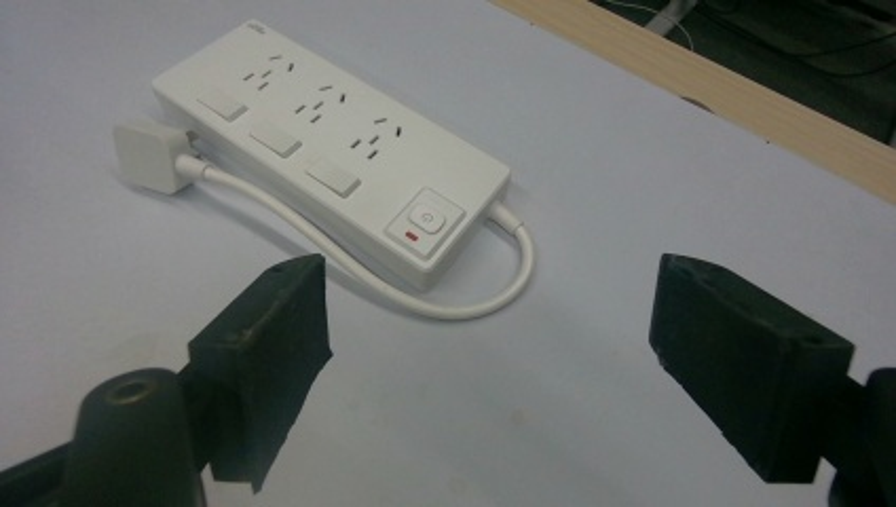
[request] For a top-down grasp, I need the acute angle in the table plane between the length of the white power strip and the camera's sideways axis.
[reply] 35°
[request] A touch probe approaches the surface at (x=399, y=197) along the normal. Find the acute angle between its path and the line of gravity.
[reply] 2°
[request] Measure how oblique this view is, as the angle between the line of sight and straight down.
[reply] 29°
